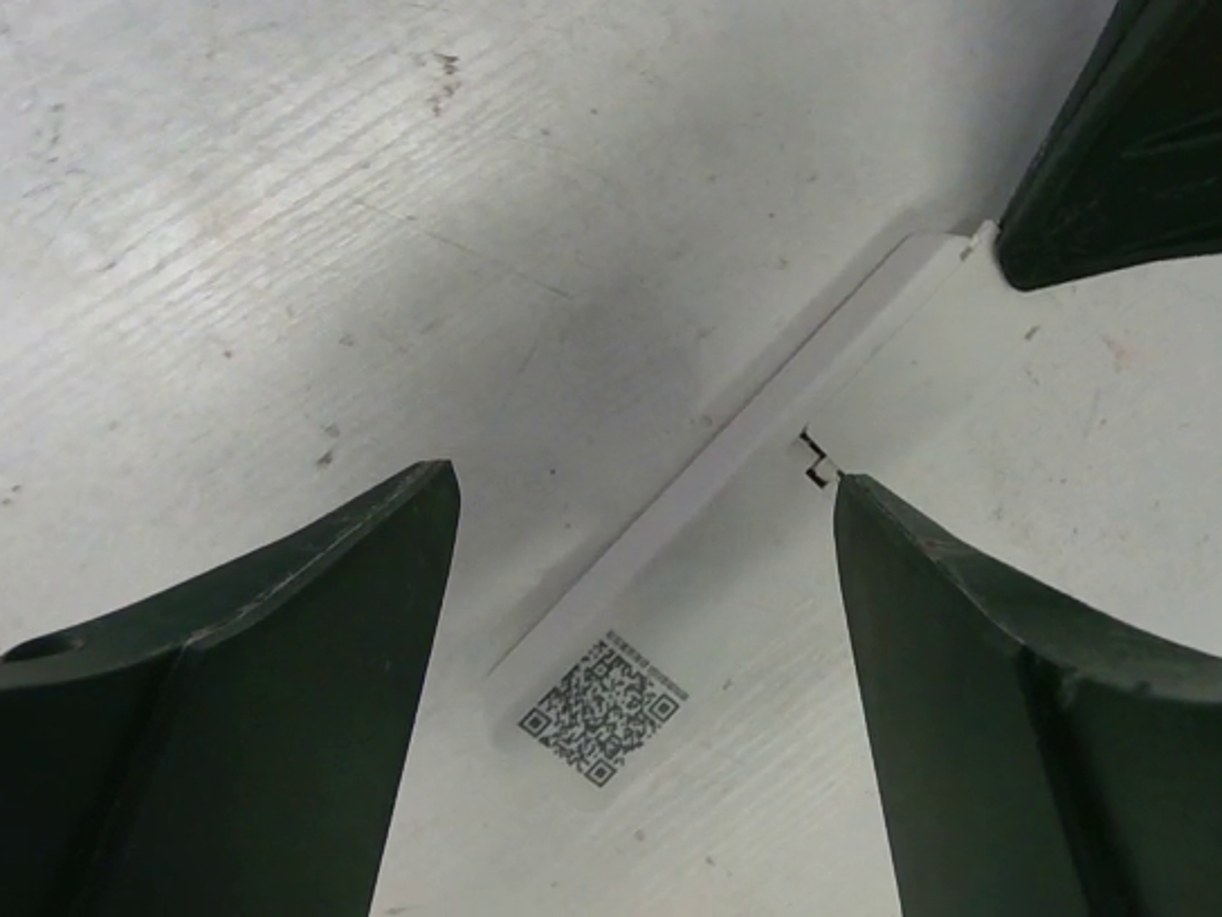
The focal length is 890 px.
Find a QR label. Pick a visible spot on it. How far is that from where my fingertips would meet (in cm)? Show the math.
Where the fingertips would meet: pixel (641, 489), depth ≈ 14.9 cm
QR label: pixel (614, 697), depth ≈ 18.4 cm
Forward = object depth - fingertip depth = 18.4 - 14.9 = 3.5 cm
Right of the fingertips ≈ -0.7 cm
Down from the fingertips ≈ 4.7 cm
Straight-line distance = √(forward² + right² + down²) = √(3.5² + (-0.7)² + 4.7²) = 5.9 cm
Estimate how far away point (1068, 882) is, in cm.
6.7
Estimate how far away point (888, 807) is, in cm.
11.4
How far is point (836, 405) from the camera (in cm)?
18.3
